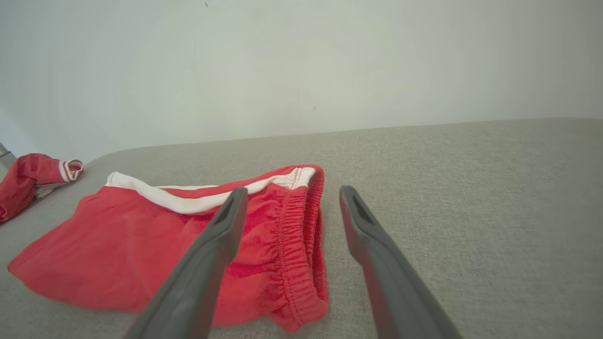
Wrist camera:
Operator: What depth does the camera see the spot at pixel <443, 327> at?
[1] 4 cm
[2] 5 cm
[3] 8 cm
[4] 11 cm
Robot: 2
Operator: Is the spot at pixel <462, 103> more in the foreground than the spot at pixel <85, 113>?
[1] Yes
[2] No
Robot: 1
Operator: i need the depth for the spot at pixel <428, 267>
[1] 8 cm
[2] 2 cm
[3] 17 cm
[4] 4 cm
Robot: 3
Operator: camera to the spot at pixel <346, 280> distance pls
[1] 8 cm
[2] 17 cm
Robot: 2
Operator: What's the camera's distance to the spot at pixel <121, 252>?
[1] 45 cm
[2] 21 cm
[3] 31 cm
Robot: 2
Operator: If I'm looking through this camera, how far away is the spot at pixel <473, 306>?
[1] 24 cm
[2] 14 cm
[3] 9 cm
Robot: 2
